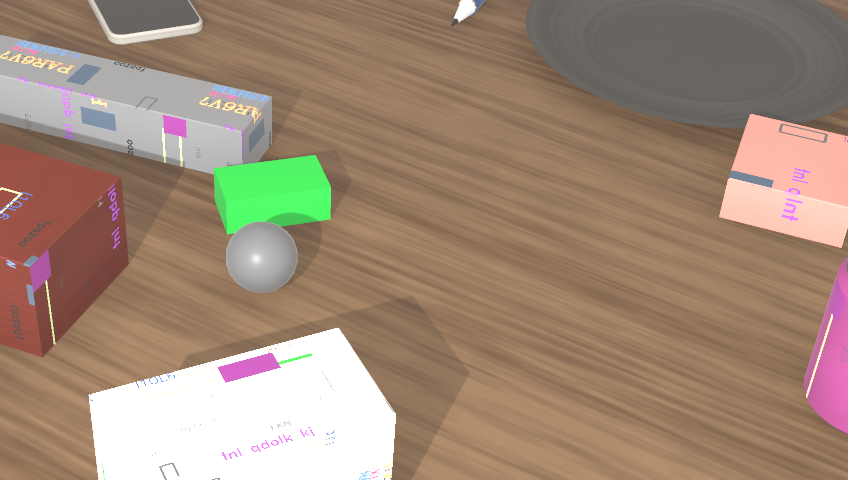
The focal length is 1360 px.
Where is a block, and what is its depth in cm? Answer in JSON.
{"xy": [272, 193], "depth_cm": 79.8}
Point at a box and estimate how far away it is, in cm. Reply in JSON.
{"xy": [131, 107], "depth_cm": 84.0}
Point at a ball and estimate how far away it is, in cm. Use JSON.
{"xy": [261, 257], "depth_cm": 73.6}
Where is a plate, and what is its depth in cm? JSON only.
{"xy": [699, 56], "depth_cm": 100.6}
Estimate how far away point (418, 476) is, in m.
0.66
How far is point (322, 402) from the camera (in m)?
0.59
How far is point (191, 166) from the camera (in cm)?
85.2
